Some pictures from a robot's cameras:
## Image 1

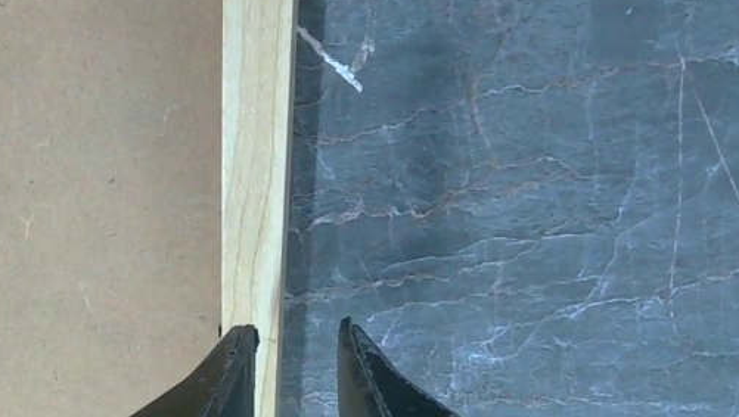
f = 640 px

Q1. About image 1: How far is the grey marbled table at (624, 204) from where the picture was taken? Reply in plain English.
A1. The grey marbled table at (624, 204) sits 0.171 m from the camera.

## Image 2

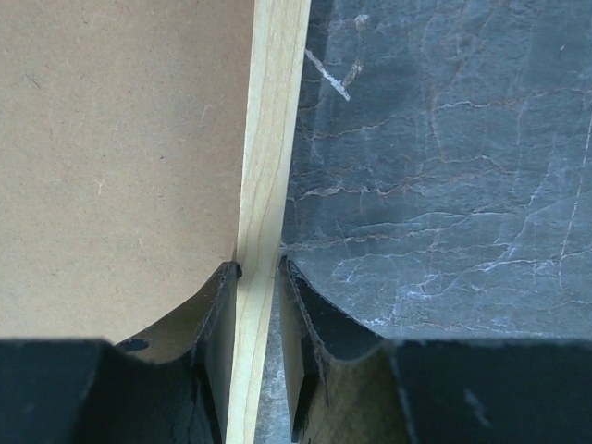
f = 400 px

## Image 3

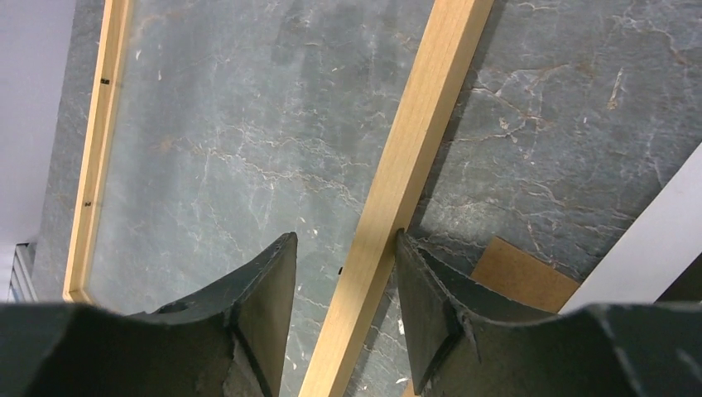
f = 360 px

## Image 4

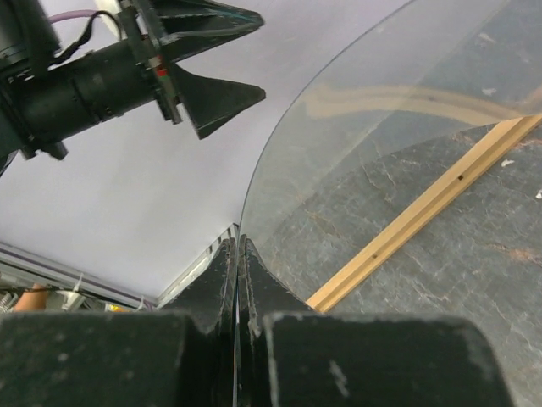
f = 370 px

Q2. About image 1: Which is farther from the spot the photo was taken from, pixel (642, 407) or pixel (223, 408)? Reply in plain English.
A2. Between pixel (642, 407) and pixel (223, 408), the object deeper in the scene is pixel (642, 407).

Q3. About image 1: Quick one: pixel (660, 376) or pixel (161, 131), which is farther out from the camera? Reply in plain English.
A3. Comparing pixel (660, 376) and pixel (161, 131), the more distant object is pixel (660, 376).

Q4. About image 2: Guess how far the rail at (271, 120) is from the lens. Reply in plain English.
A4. From the look of it, the rail at (271, 120) is 0.124 m from the camera.

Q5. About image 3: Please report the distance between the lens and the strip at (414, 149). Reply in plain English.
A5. The strip at (414, 149) has a depth from the camera of 0.137 m.

